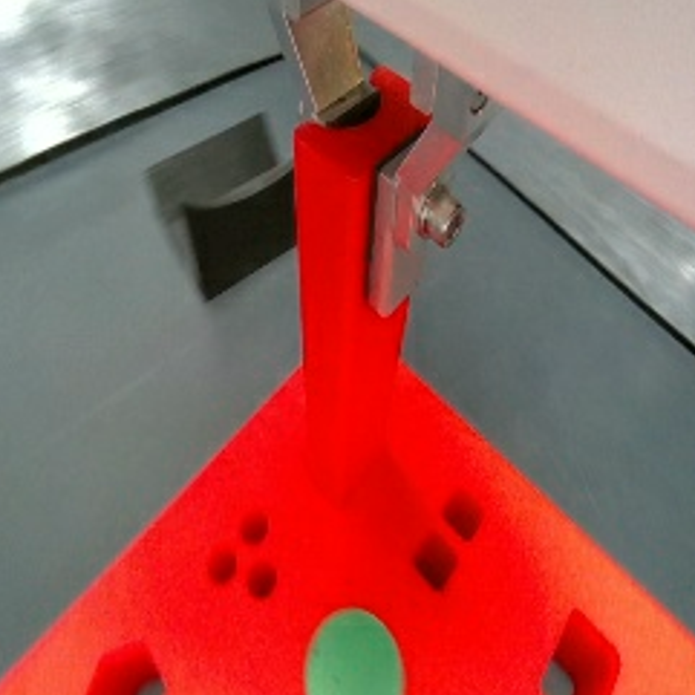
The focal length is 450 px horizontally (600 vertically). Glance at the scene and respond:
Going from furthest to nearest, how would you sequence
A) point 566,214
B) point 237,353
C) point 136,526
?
point 566,214 > point 237,353 > point 136,526

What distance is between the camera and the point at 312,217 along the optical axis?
137mm

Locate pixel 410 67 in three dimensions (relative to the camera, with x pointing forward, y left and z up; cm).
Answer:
(51.1, -7.1, 23.7)

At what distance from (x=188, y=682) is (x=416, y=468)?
13.2cm

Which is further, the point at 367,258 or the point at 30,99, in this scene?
the point at 30,99

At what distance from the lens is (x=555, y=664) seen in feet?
0.769

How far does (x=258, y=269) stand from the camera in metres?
0.381

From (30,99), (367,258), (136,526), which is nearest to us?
(367,258)

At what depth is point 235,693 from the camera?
7.48 inches

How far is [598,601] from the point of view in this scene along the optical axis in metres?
0.212

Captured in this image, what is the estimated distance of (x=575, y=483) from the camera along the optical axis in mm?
296

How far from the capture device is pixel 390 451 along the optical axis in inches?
9.74

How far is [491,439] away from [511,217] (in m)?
0.184

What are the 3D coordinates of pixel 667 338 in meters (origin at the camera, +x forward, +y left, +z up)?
(0.356, -0.250, 0.005)

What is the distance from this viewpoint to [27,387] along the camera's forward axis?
320 millimetres

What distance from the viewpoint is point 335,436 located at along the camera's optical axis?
19.3cm

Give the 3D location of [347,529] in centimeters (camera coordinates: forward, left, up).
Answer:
(22.6, 0.0, -6.8)

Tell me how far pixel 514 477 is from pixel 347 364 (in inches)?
5.00

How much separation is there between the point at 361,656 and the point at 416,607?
6.3cm

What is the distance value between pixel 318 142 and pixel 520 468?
238 millimetres

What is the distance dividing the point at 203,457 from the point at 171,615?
0.102 m

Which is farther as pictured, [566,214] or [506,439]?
[566,214]

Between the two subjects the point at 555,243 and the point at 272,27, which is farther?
the point at 272,27
